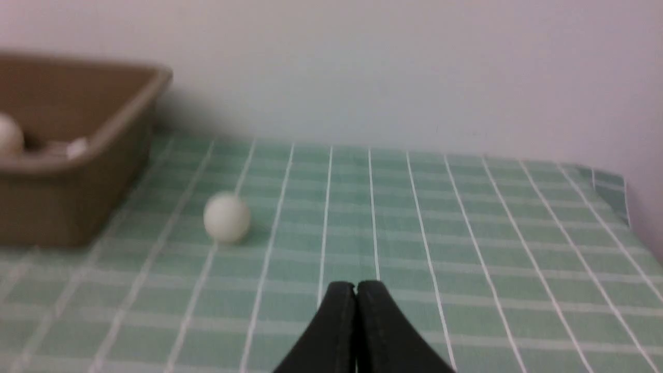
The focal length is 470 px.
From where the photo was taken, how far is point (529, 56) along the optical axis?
0.540 m

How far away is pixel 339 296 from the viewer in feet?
0.342

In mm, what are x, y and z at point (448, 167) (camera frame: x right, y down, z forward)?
(139, -36, 611)

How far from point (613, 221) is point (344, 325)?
542 mm

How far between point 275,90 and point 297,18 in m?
0.086

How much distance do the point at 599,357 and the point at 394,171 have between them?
0.302 meters

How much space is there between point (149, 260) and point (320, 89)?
27.5cm

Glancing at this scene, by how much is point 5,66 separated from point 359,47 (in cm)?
38.1

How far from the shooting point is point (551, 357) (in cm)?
36.9

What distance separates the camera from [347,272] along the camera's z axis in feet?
1.379

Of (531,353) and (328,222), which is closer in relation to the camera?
(531,353)

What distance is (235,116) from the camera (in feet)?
1.890

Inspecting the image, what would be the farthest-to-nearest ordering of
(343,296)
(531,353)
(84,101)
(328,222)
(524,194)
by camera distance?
1. (524,194)
2. (84,101)
3. (328,222)
4. (531,353)
5. (343,296)

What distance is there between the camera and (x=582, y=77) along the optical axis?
55.0cm

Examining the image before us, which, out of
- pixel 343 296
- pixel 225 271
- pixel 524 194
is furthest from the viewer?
pixel 524 194

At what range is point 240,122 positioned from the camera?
1.899 ft

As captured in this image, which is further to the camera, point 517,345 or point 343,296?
point 517,345

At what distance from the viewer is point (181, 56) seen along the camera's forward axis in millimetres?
541

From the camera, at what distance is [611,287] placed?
445 millimetres

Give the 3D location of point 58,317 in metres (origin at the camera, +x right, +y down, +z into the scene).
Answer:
(-0.211, 0.092, 0.352)

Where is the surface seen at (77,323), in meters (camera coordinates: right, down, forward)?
(-0.195, 0.095, 0.350)

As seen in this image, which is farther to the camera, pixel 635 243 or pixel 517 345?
pixel 635 243

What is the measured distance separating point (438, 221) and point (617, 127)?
0.267m
